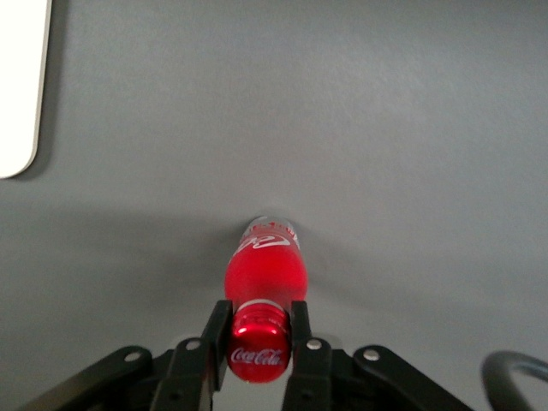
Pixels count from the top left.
Prompt: Is the coke bottle located at [264, 272] further back in the scene than the spot at [483, 79]? Write 1 for yes and 0 for no.
Response: 0

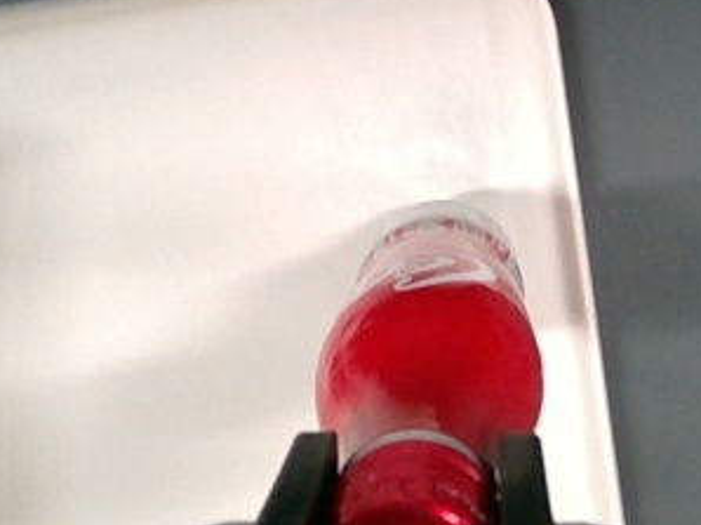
Prompt: Is the spot at [659, 144] further back in the scene than the spot at [485, 399]? Write 1 for yes and 0 for no.
Response: 1

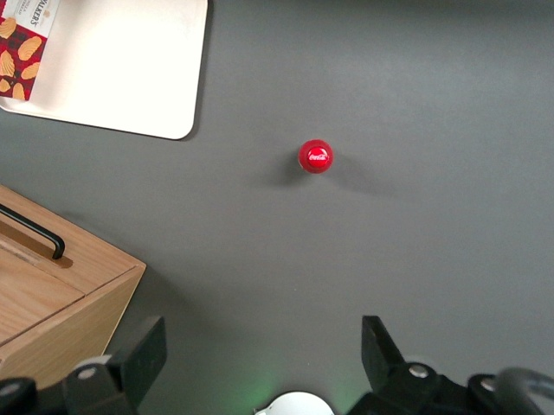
Prompt: Is the coke bottle located at [316, 156] further back in the scene than the spot at [139, 273]? Write 1 for yes and 0 for no.
Response: 0

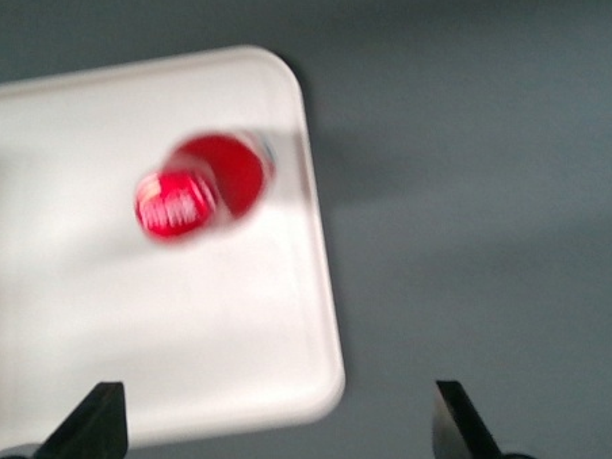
Prompt: Is the spot at [443, 416] further back in the scene than the tray located at [138, 333]? Write 1 for yes and 0 for no.
Response: 0

